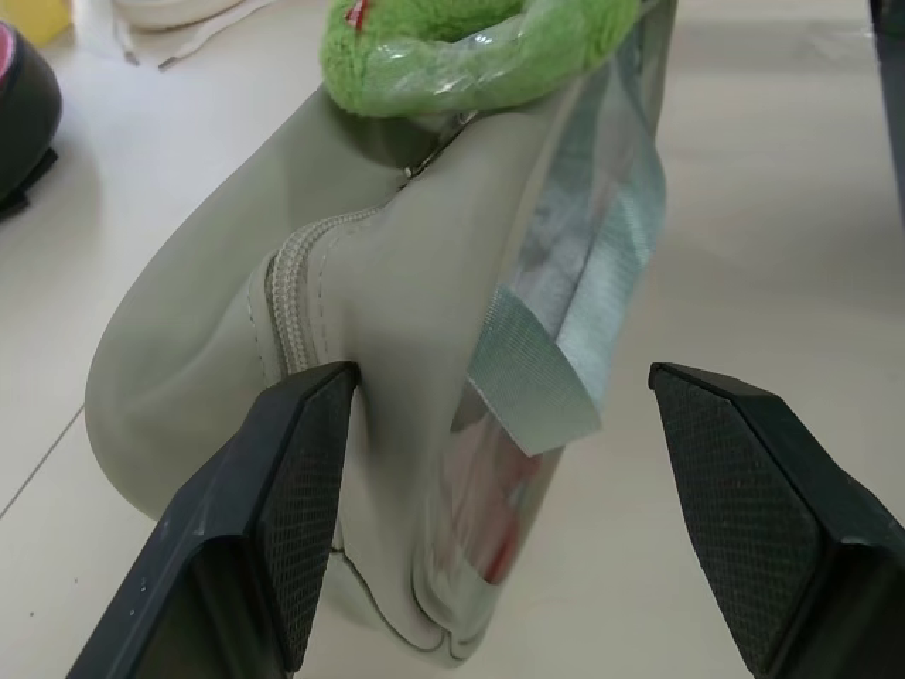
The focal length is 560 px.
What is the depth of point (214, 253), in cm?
12.3
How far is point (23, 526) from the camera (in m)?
0.245
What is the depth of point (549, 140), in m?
0.121
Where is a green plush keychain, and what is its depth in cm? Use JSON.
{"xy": [398, 57], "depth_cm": 11.8}
